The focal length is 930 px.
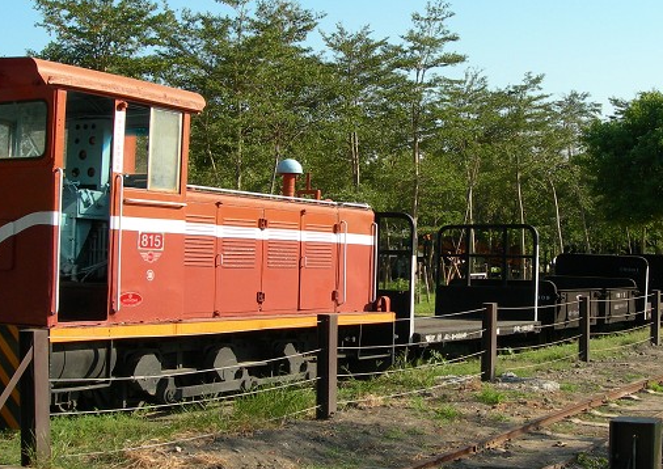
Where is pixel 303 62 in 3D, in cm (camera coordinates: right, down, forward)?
(-78, -482, 2614)

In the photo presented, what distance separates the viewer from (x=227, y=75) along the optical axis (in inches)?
961

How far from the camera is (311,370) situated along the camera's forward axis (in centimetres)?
1176

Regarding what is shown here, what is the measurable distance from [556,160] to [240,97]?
70.9 feet

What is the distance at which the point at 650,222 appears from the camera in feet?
96.8

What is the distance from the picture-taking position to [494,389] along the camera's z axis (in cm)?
1177

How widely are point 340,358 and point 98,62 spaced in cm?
1363

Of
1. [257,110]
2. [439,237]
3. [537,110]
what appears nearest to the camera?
[439,237]

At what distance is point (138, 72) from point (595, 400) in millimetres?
15608

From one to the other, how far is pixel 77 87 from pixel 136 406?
127 inches

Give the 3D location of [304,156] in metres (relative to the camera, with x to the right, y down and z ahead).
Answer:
(-0.77, -2.26, 27.12)

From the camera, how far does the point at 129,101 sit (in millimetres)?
9487

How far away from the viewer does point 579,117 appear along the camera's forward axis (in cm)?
4449

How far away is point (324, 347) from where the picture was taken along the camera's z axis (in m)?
9.60

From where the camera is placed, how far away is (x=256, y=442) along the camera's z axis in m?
8.36

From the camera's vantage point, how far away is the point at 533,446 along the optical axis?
9.06 metres

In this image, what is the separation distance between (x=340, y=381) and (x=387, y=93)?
20.6 meters

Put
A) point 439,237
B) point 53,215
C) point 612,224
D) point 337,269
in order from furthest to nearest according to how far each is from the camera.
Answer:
1. point 612,224
2. point 439,237
3. point 337,269
4. point 53,215

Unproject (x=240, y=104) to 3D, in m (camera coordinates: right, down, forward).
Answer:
(-2.32, -3.35, 24.13)

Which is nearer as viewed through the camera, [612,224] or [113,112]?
[113,112]

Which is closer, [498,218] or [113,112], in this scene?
[113,112]

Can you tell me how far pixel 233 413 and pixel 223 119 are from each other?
15.1m

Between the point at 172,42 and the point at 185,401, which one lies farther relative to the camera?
the point at 172,42
